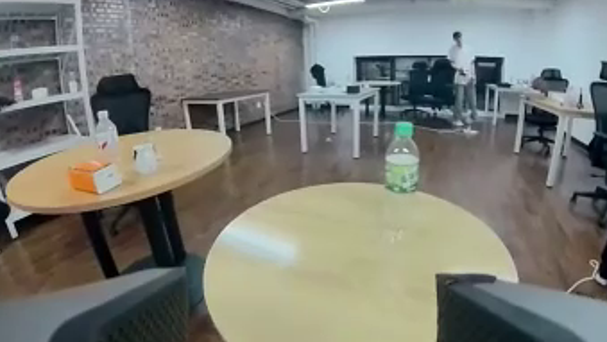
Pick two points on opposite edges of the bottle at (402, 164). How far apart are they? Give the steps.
Actual span ≈ 12.5 cm
Opposite edges: (402, 122), (402, 192)
Span in pixels = 192 - 122 = 70 px
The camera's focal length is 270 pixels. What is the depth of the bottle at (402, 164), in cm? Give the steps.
Depth = focal length * actual span / span in pixels = 270 * 12.5 / 70 = 48.2 cm
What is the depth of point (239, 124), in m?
4.888
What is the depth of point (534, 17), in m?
4.206
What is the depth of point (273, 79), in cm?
587.4
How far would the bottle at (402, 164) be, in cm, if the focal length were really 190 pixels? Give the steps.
Depth = focal length * actual span / span in pixels = 190 * 12.5 / 70 = 33.9 cm
